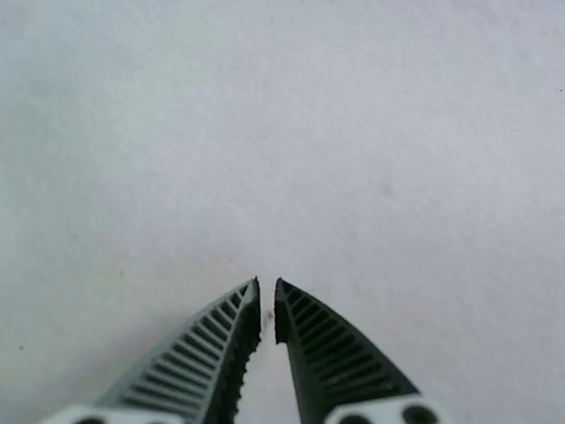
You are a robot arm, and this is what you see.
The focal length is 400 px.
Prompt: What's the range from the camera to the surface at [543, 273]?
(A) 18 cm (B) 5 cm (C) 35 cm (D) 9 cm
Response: A

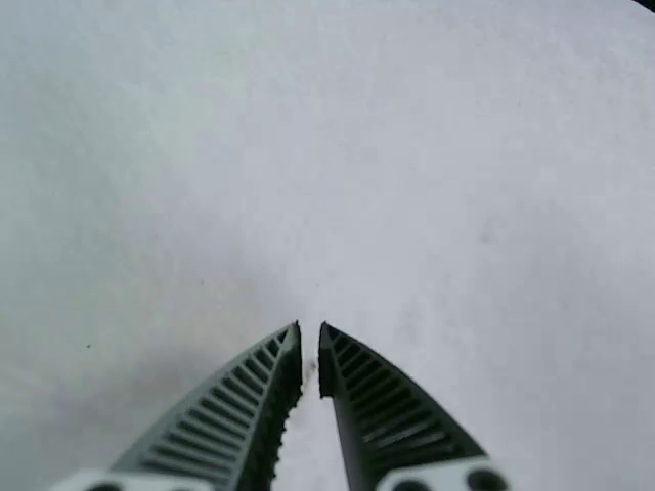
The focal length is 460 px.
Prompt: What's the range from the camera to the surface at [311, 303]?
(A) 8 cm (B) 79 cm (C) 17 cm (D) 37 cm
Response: C

